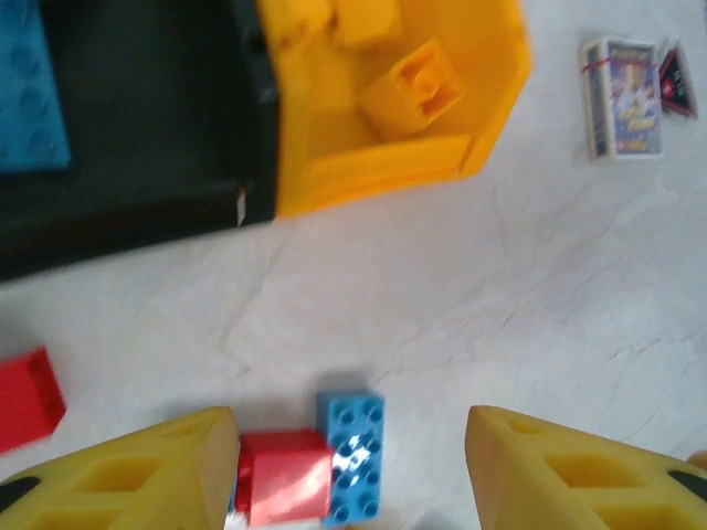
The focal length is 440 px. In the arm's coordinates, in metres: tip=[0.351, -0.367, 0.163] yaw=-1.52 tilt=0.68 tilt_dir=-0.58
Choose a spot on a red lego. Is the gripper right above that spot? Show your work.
Red lego: at (283, 466)
Where the gripper would land: (230, 356)
Offset right in the image ≈ 0.019 m
Offset up in the image ≈ -0.046 m
Image right, in the arm's axes = (cos(yaw), sin(yaw)) = (cos(-1.52), sin(-1.52)) = (0.051, -0.999)
Image up, in the arm's axes = (-sin(yaw), cos(yaw)) = (0.999, 0.051)
Move = offset right × image right + offset up × image up = 0.019 × (0.051, -0.999) + (-0.046) × (0.999, 0.051) = (-0.045, -0.021) m
Target = tip + move = (0.351, -0.367) + (-0.045, -0.021) = (0.306, -0.388) m
Length of the move = √((-0.045)² + (-0.021)²) = 0.050 m
Lined up (within 0.02 m)? 0.050 ≥ 0.02, so no
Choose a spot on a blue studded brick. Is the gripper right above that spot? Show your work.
Blue studded brick: at (351, 414)
Where the gripper would land: (230, 356)
Offset right in the image ≈ 0.057 m
Offset up in the image ≈ -0.029 m
Image right, in the arm's axes = (cos(yaw), sin(yaw)) = (cos(-1.52), sin(-1.52)) = (0.051, -0.999)
Image up, in the arm's axes = (-sin(yaw), cos(yaw)) = (0.999, 0.051)
Move = offset right × image right + offset up × image up = 0.057 × (0.051, -0.999) + (-0.029) × (0.999, 0.051) = (-0.026, -0.058) m
Target = tip + move = (0.351, -0.367) + (-0.026, -0.058) = (0.325, -0.425) m
Length of the move = √((-0.026)² + (-0.058)²) = 0.064 m
Lined up (within 0.02 m)? 0.064 ≥ 0.02, so no
